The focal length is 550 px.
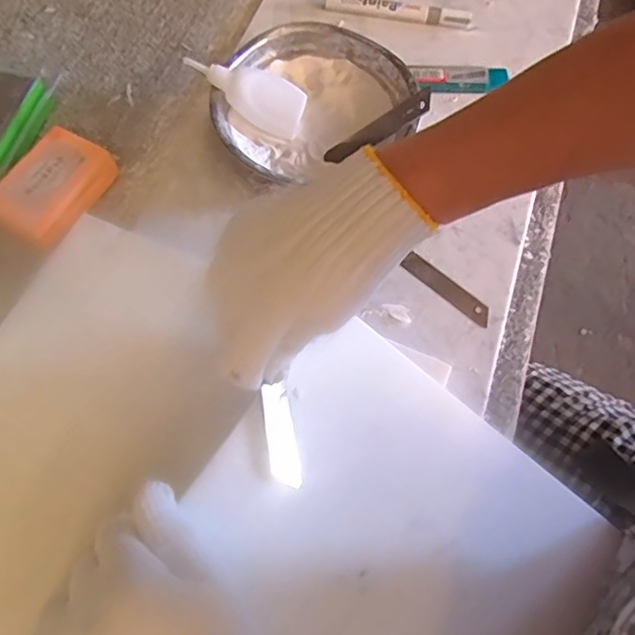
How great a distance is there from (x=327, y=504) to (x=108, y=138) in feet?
1.219

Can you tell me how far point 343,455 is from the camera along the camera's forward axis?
1.113ft

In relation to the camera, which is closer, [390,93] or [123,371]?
[123,371]

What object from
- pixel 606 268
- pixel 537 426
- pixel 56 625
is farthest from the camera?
pixel 606 268

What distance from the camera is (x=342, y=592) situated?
12.21 inches

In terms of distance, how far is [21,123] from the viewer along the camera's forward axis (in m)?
0.459

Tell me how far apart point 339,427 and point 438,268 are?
16.5cm

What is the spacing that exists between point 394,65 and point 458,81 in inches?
3.13

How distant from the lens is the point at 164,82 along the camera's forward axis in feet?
1.693

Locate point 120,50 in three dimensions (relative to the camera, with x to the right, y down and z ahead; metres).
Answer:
(-0.191, -0.258, 0.532)

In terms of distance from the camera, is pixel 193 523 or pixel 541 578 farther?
pixel 541 578

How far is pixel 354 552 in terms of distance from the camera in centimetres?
32.1

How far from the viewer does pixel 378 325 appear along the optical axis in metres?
0.418

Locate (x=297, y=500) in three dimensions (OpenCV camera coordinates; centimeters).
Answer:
(-1.2, 10.5, 31.6)

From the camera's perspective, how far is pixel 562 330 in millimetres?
1274

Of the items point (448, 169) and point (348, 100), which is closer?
point (448, 169)

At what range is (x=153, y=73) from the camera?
0.521 meters

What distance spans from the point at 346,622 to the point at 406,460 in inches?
3.95

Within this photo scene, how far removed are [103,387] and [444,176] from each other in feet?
0.885

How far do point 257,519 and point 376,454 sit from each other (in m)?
0.088

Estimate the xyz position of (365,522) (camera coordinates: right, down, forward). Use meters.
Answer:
(0.029, 0.123, 0.331)

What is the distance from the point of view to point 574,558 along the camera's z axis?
36.6 cm

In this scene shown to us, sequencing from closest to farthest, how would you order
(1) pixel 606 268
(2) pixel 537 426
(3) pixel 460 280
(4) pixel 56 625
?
(4) pixel 56 625
(3) pixel 460 280
(2) pixel 537 426
(1) pixel 606 268
